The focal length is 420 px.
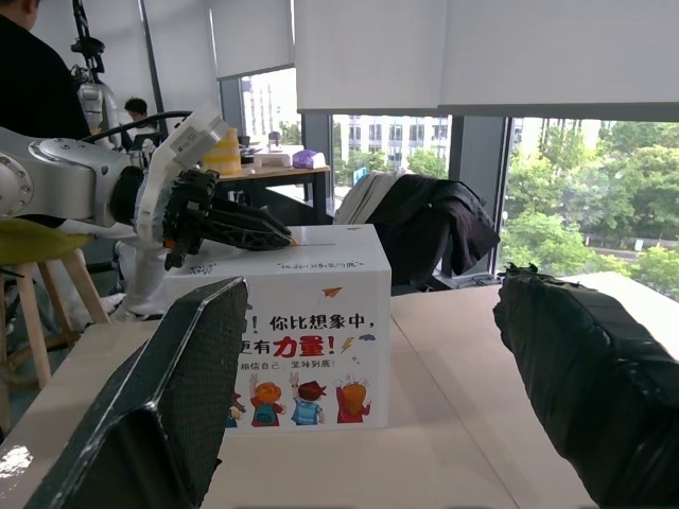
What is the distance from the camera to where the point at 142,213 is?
1.024 ft

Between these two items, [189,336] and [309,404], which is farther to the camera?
[309,404]

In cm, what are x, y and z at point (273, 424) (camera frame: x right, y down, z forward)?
(-4.8, 14.7, 37.0)

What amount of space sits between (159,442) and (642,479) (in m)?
0.072

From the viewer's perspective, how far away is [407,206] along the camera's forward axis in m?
0.895

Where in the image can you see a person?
[42, 85]

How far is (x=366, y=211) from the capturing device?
3.113 feet

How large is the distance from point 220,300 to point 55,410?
1.424ft

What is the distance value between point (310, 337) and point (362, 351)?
0.141ft

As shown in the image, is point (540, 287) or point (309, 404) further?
point (309, 404)

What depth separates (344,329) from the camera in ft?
1.083

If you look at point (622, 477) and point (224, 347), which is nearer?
point (622, 477)

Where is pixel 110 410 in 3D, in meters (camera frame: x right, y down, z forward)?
(-0.030, 0.021, 0.059)

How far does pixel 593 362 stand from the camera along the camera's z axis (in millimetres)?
66

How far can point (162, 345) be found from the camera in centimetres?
6.9

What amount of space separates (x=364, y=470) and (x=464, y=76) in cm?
84.9

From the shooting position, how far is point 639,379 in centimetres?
6.0

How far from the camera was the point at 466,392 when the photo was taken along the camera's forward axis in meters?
0.407
